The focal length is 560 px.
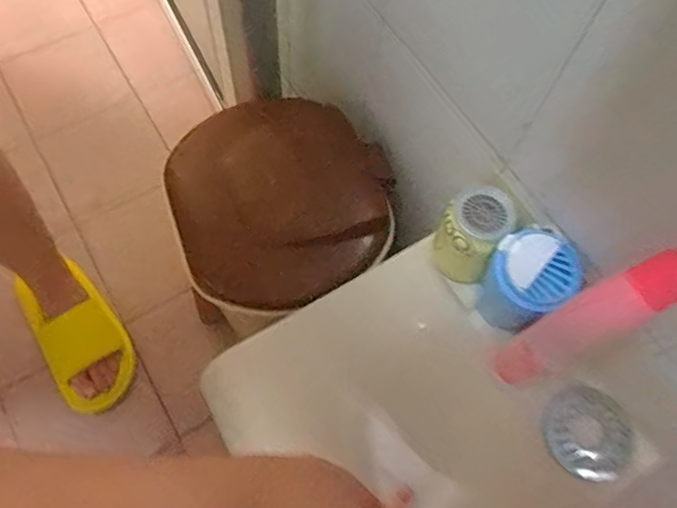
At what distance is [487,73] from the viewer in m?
0.482

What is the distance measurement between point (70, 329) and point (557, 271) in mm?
709

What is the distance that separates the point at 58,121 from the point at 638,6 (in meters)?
1.036

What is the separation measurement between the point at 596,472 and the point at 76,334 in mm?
725

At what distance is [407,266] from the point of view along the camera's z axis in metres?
0.578

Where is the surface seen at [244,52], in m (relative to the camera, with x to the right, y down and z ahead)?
(-0.112, -0.240, 0.659)

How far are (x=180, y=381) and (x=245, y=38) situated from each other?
0.537 meters

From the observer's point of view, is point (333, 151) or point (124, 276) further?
point (124, 276)

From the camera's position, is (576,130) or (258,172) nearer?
(576,130)

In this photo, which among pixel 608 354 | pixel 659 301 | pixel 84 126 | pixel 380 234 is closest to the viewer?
pixel 659 301

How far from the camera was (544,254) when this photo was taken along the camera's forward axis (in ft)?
1.559

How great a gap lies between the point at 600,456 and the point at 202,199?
1.632 ft

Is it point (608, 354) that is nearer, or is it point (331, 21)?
point (608, 354)

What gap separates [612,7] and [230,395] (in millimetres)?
432

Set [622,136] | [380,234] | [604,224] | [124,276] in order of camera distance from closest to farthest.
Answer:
[622,136] < [604,224] < [380,234] < [124,276]

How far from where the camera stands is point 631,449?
51.3 centimetres

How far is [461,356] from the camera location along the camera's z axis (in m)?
0.539

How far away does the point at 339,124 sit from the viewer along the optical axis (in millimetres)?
685

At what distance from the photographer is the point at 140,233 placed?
0.992 metres

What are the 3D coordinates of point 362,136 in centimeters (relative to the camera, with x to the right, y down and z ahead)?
(2.9, -14.3, 67.7)

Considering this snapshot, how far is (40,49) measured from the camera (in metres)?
1.162

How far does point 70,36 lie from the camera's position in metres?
1.170

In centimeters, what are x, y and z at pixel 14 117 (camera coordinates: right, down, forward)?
(-62.3, -26.2, 106.7)
